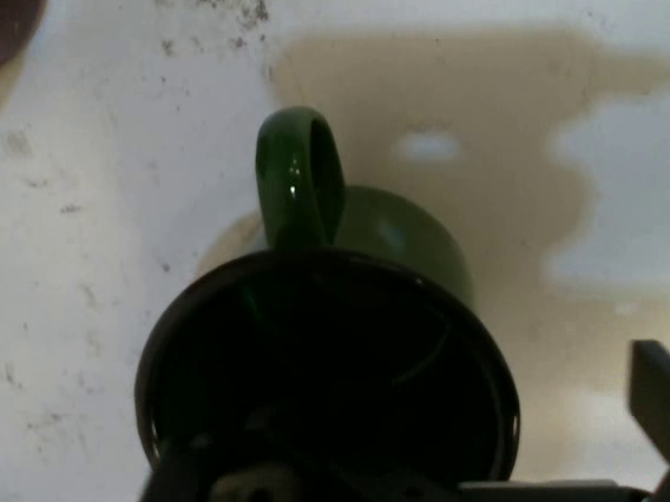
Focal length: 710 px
viewer distance to the spot at (610, 357) = 23.7 cm
depth of the spot at (83, 7) = 21.5 cm
the spot at (668, 46) depth value = 20.0 cm
the spot at (479, 20) distance to camera = 20.3 cm
depth reading for the spot at (15, 131) = 23.3 cm
